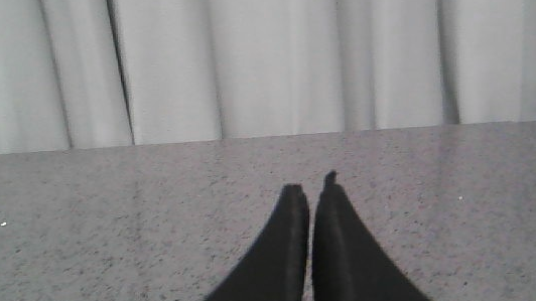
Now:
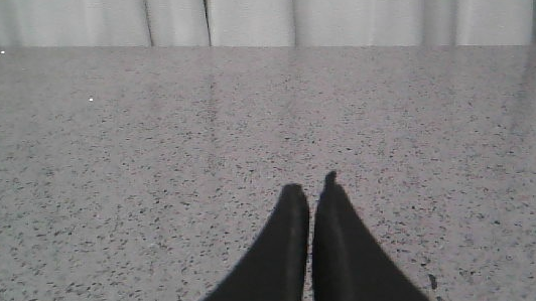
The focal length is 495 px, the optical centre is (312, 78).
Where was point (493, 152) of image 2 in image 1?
[411, 254]
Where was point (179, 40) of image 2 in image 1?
[100, 142]
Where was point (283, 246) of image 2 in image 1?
on the gripper
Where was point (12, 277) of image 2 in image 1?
out of view
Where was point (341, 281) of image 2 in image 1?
on the gripper
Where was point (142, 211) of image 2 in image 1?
out of view
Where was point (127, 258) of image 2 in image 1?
out of view
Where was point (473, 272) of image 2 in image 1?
out of view
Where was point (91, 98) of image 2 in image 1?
[3, 221]
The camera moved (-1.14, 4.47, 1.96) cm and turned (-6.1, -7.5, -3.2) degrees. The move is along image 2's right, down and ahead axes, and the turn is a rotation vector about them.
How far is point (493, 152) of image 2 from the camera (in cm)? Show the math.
In image 1: (411, 254)
Lens distortion: small
With the camera's turn undone = (411, 254) rotated by (6.1, 7.5, 3.2) degrees = (467, 208)
Disparity in y = 208 - 152 = 56 px
Pixels from centre = 208 - 78 = 130 px
Depth = (focal length · move down - pixels from centre · move ahead) / disparity = (495 · 4.47 - 130 · 1.96) / 56 = (2212.65 - 254.8) / 56 = 1957.85 / 56 = 35.0 cm
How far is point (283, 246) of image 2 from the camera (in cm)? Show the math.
In image 1: it moves with the camera, so can't triangulate
Estimated depth ≈ 8.4 cm
